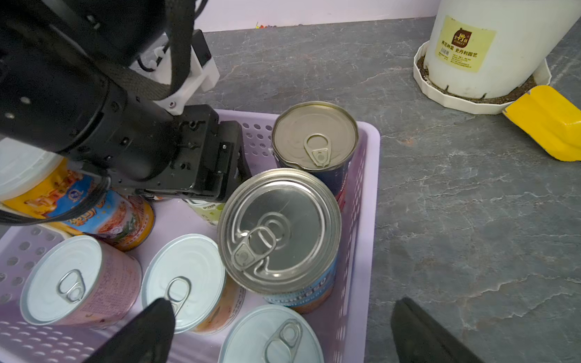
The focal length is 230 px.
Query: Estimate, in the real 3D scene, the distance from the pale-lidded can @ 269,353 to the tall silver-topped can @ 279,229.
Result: 0.084 meters
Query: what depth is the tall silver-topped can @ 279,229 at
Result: 0.162 meters
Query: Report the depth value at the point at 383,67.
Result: 0.405 meters
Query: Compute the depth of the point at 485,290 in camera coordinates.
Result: 0.225 meters
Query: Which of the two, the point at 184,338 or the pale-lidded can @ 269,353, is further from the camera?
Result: The point at 184,338
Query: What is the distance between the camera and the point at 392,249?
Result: 0.253 meters
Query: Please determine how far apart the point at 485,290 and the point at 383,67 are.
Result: 0.328 meters
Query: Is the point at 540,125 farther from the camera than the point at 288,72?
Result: No
